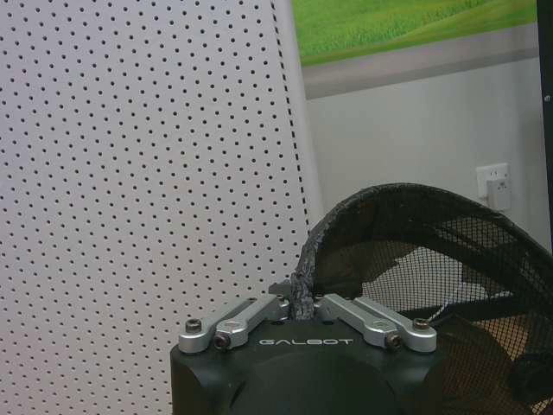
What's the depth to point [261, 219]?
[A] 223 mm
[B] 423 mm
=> [B]
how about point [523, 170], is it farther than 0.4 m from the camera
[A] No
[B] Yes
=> [B]
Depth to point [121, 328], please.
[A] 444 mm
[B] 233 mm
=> [A]
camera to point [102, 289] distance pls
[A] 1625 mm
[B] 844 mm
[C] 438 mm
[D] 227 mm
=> [C]
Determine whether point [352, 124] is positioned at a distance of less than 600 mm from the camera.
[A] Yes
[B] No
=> [B]
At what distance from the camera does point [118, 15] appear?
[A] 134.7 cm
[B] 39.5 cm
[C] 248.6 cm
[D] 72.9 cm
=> [B]
